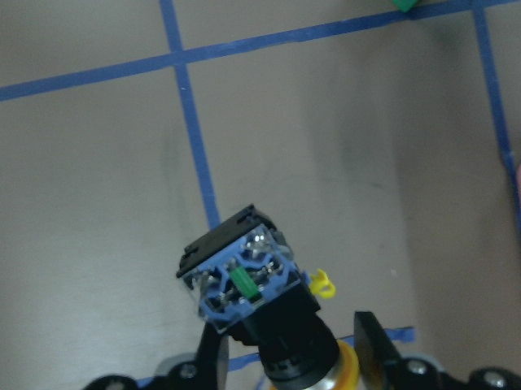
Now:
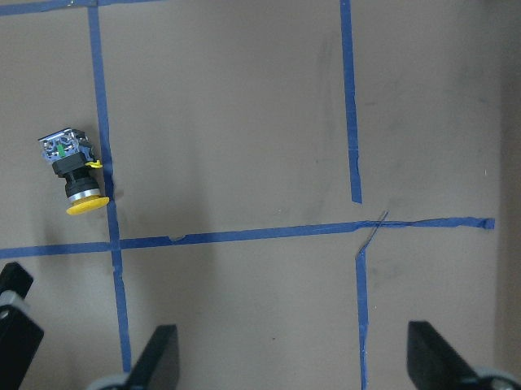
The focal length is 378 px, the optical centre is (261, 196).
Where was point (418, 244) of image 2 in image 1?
hidden
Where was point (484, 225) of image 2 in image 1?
[403, 336]
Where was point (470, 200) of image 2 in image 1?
[380, 308]
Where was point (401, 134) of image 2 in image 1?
hidden
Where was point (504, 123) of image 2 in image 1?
[406, 208]
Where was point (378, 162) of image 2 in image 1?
hidden
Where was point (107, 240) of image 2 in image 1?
out of view
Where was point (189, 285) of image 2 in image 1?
out of view
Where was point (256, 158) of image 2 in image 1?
[101, 296]
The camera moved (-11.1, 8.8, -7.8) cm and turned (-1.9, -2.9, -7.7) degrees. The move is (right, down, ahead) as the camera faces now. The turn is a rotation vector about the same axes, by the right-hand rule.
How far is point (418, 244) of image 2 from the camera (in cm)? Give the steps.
In image 1: hidden, so can't triangulate
Depth ≈ 37.8 cm
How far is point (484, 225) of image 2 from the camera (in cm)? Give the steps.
In image 1: (403, 336)
Lens distortion: small
Without the rotation = (403, 336) rotated by (1.9, 2.9, 7.7) degrees = (404, 344)
Parallax in y = 344 - 225 = 119 px
Pixels from centre = 344 - 196 = 148 px
Depth = (focal length × move down - pixels from centre × move ahead) / parallax = (378 × 8.8 - 148 × (-7.8)) / 119 = (3326.4 - (-1154.4)) / 119 = 4480.8 / 119 = 37.7 cm
